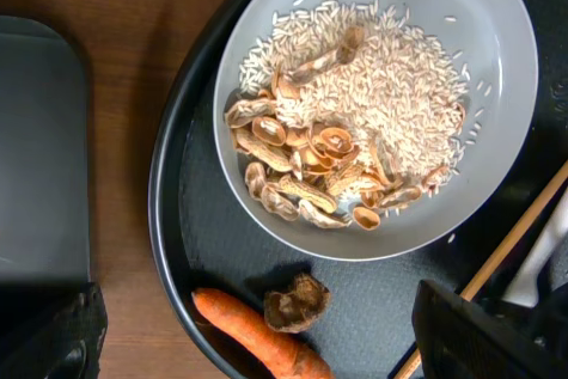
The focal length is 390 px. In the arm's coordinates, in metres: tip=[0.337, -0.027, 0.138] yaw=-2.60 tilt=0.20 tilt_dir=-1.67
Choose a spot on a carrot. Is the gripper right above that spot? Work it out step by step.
Carrot: at (262, 337)
Where the gripper would land: (234, 156)
Gap right in the image ≈ 0.016 m
Gap up in the image ≈ -0.117 m
Image right, in the arm's axes = (cos(yaw), sin(yaw)) = (cos(-2.60), sin(-2.60)) = (-0.857, -0.516)
Image up, in the arm's axes = (-sin(yaw), cos(yaw)) = (0.516, -0.857)
Move = gap right × image right + gap up × image up = 0.016 × (-0.857, -0.516) + (-0.117) × (0.516, -0.857) = (-0.074, 0.092) m
Goal = tip + move = (0.337, -0.027) + (-0.074, 0.092) = (0.263, 0.065) m
Distance to move = √((-0.074)² + 0.092²) = 0.118 m
Lined up (within 0.02 m)? 0.118 ≥ 0.02, so no
